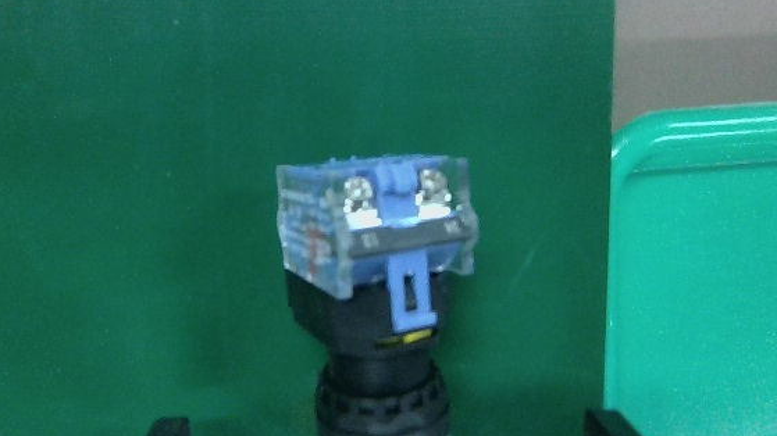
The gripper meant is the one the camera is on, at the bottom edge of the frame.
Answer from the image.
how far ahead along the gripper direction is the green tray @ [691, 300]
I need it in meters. Approx. 0.080 m.
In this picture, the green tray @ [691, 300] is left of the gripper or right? Right.
